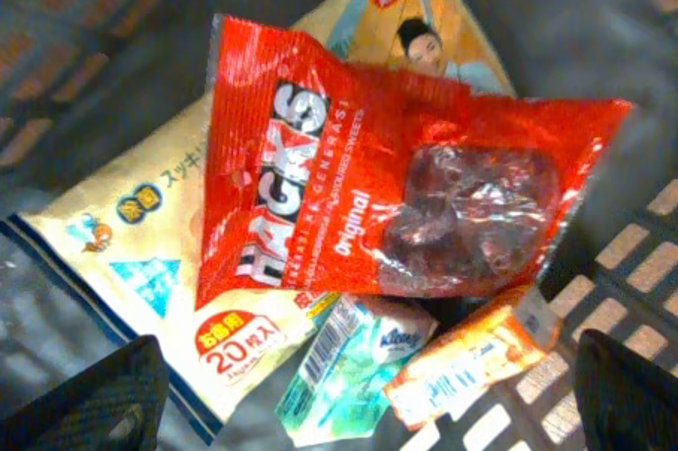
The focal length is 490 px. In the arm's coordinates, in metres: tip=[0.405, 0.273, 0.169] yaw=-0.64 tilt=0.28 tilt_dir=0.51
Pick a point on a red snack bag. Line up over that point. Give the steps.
Red snack bag: pixel (396, 184)
Spot straight below the gripper: (341, 220)
Error right in the picture ~ 0.021 m
Error up in the picture ~ 0.015 m
Picture right, in the arm's axes = (cos(yaw), sin(yaw)) = (cos(-0.64), sin(-0.64)) = (0.802, -0.597)
Picture up, in the arm's axes = (-sin(yaw), cos(yaw)) = (0.597, 0.802)
Move = error right * picture right + error up * picture up = 0.021 * (0.802, -0.597) + 0.015 * (0.597, 0.802) = (0.026, -0.001) m
Target = tip + move = (0.405, 0.273) + (0.026, -0.001) = (0.431, 0.272) m
Distance to move = sqrt(0.026**2 + (-0.001)**2) = 0.026 m
Lined up before moving (within 0.02 m)? 0.026 >= 0.02, so no
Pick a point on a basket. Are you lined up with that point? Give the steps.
Basket: pixel (48, 5)
Spot straight below the gripper: (341, 220)
Error right in the picture ~ -0.100 m
Error up in the picture ~ 0.079 m
Picture right, in the arm's axes = (cos(yaw), sin(yaw)) = (cos(-0.64), sin(-0.64)) = (0.802, -0.597)
Picture up, in the arm's axes = (-sin(yaw), cos(yaw)) = (0.597, 0.802)
Move = error right * picture right + error up * picture up = -0.100 * (0.802, -0.597) + 0.079 * (0.597, 0.802) = (-0.033, 0.123) m
Target = tip + move = (0.405, 0.273) + (-0.033, 0.123) = (0.372, 0.396) m
Distance to move = sqrt((-0.033)**2 + 0.123**2) = 0.127 m
Lined up (within 0.02 m)? 0.127 >= 0.02, so no
